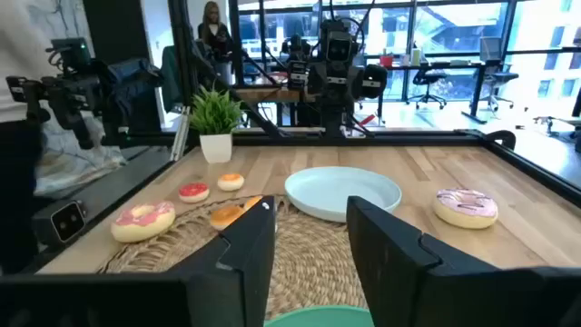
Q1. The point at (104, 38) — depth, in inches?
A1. 111.4 in or so.

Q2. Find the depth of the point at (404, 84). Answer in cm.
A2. 401.1 cm from the camera.

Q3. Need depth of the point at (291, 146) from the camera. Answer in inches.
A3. 29.8 in.

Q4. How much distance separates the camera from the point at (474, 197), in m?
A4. The depth is 0.424 m.

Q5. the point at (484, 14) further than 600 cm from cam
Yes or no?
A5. no

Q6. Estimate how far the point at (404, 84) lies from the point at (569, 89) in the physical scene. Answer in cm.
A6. Close to 200.4 cm.

